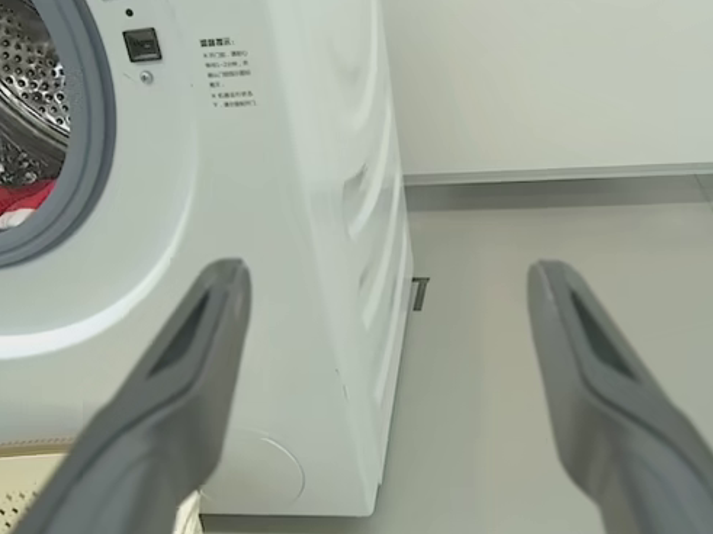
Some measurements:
ok so the surface at <282, 398> and the surface at <574, 100>, which one is further away from the camera in this shot
Answer: That would be the surface at <574, 100>.
Camera distance of the surface at <296, 144> (centimetres)?
Answer: Its depth is about 47.4 cm.
Can you estimate how far the surface at <574, 100> is from the surface at <599, 106> (centimetres)?
Answer: I'd say 3.7 cm.
Which sits in front relative to the camera, the surface at <13, 251> or the surface at <466, 26>?
Answer: Should be the surface at <13, 251>.
How distant is the surface at <13, 251> from the surface at <466, 26> (centimetres)?
Answer: The distance is about 69.4 cm.
